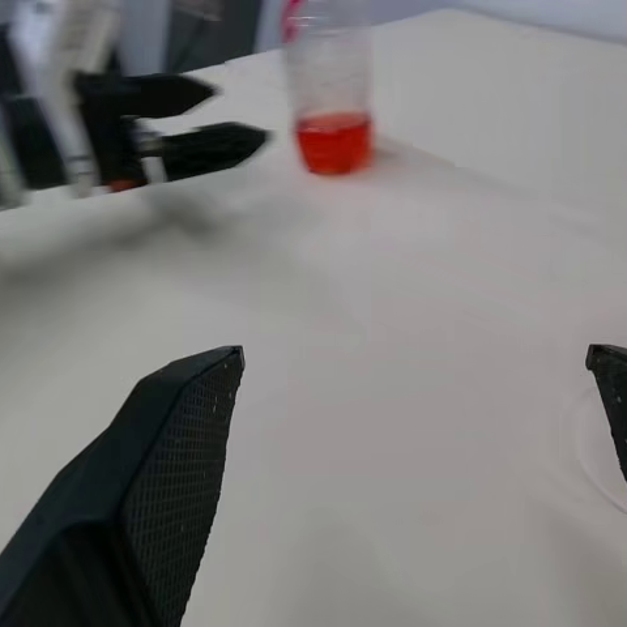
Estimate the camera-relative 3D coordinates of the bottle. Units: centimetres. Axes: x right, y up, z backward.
(-2.6, 19.2, -34.9)
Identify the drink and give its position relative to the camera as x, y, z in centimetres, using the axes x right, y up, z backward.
(-2.2, 13.2, -39.2)
